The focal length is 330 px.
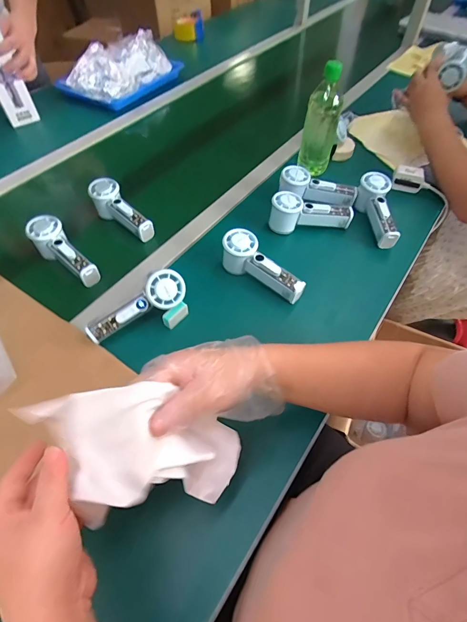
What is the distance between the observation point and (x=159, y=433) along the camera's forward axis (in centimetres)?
28.8

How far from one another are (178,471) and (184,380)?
76 millimetres

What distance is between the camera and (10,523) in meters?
0.253

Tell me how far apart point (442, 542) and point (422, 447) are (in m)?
0.072

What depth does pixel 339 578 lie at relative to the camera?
0.217 m

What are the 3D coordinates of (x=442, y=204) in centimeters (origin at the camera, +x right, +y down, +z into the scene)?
(44.7, -22.7, 71.4)

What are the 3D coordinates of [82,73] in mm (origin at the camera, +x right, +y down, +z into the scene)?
(-420, -662, 931)

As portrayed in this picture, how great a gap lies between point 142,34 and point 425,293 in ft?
3.487

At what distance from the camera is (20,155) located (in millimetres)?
993

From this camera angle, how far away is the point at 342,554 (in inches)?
8.98

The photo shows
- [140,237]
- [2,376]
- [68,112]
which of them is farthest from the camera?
[68,112]

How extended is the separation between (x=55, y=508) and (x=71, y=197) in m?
1.068

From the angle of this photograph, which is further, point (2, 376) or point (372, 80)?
point (372, 80)

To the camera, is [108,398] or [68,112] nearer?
[108,398]

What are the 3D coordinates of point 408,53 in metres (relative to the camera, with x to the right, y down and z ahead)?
(0.606, -0.896, 1.161)

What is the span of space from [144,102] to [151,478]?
3.162 ft

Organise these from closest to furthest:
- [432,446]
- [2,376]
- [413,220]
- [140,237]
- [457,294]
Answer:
[432,446] → [2,376] → [140,237] → [413,220] → [457,294]

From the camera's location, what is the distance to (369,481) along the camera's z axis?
0.840 ft

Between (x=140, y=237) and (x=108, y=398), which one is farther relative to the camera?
(x=140, y=237)

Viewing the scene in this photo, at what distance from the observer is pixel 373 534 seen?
8.77 inches

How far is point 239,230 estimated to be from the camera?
546 mm

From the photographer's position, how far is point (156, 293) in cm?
48.1

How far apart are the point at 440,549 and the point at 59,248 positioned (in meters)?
0.601
